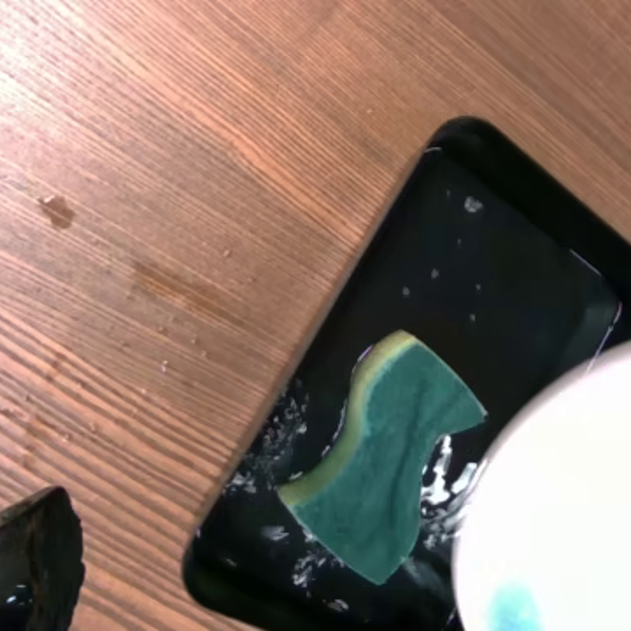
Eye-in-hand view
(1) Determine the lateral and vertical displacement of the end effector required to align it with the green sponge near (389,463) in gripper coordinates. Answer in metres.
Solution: 0.015 metres right, then 0.146 metres down
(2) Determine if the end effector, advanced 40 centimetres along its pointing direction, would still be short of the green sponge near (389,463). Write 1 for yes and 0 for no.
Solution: 0
